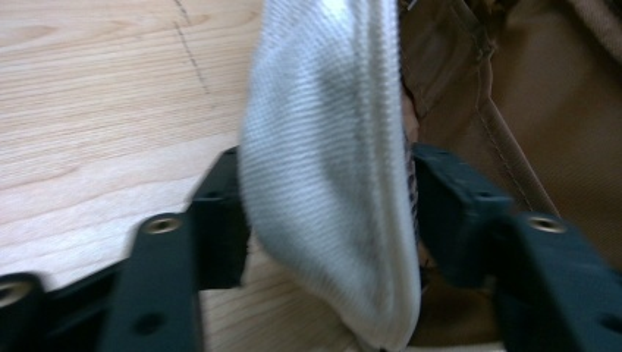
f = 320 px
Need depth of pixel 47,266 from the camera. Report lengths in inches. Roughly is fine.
4

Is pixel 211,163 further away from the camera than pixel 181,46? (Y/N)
N.

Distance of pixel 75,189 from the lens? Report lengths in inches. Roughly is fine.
5

